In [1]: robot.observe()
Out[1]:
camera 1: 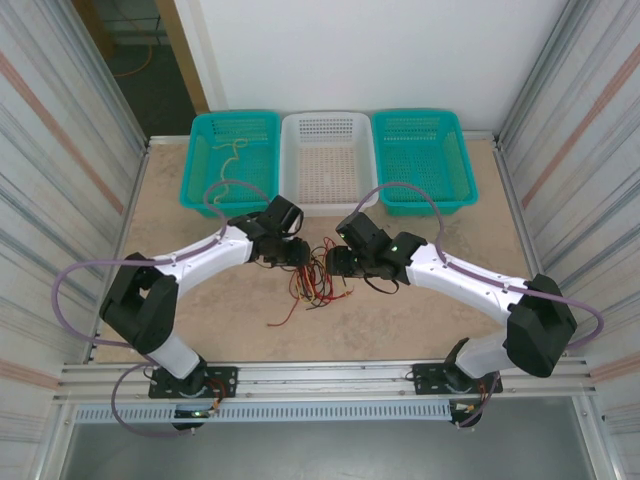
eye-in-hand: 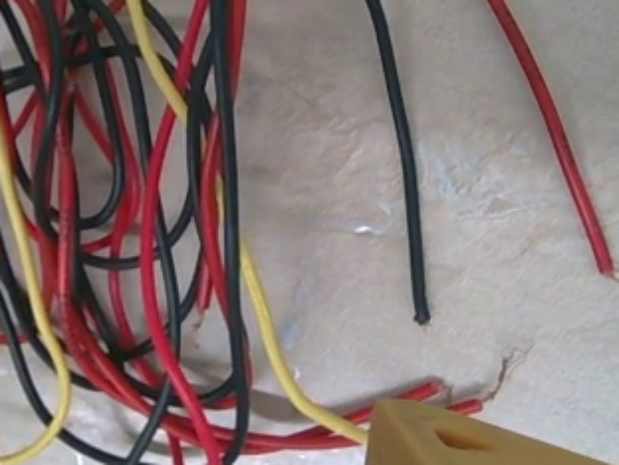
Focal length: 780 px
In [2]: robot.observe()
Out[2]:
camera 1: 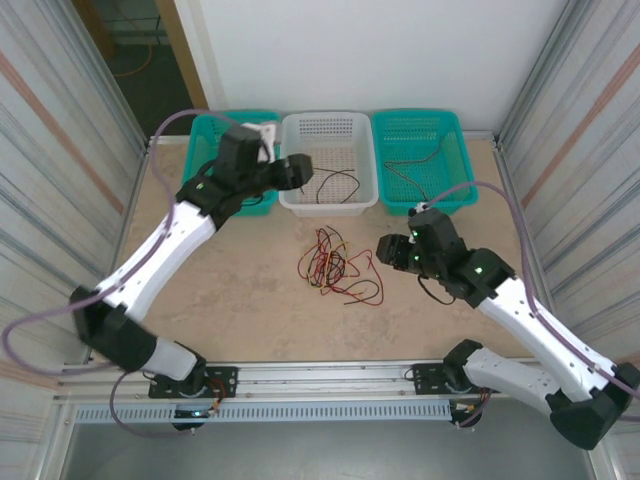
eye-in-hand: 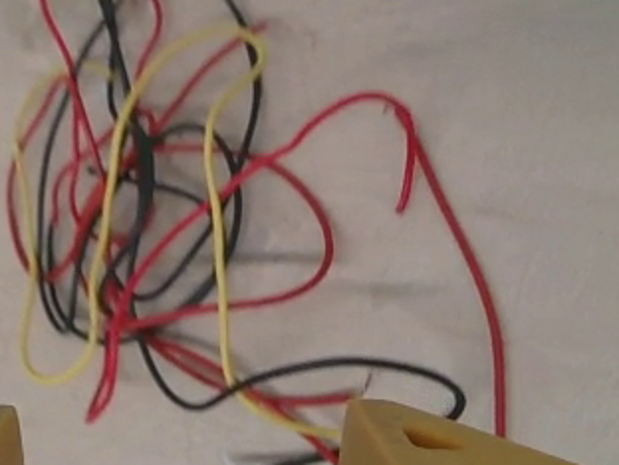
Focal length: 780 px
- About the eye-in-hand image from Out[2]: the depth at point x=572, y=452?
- That's 281 mm.
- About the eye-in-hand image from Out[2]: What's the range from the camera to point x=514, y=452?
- It's about 84 mm away.
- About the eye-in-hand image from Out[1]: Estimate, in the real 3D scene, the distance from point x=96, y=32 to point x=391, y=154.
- Estimated: 87 mm.
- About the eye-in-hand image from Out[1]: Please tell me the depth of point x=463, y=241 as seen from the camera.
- About 202 mm.
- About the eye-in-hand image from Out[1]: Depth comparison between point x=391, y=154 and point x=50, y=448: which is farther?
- It's point x=50, y=448.
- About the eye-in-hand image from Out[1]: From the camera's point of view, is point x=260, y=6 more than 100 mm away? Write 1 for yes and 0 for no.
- 1
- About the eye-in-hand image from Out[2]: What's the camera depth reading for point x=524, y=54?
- It's roughly 295 mm from the lens.
